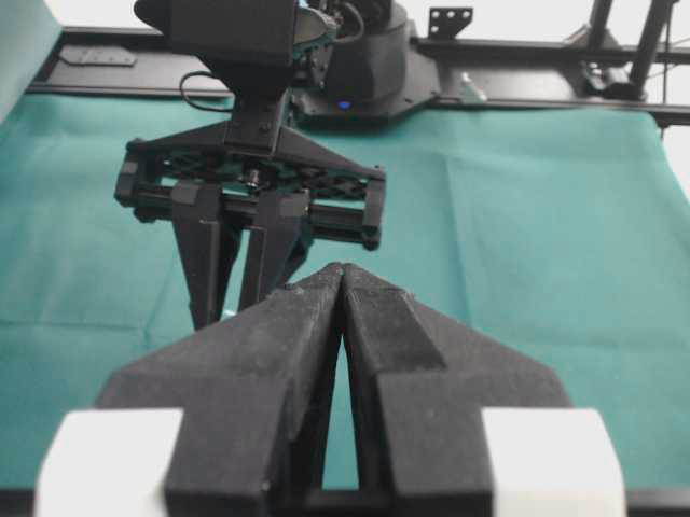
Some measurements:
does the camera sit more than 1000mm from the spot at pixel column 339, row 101 No
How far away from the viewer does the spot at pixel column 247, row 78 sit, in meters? 0.30m
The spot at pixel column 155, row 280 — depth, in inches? 20in
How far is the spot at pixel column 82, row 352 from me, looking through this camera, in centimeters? 46cm
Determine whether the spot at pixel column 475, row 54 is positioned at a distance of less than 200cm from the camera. Yes
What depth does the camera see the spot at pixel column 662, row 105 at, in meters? 0.76m
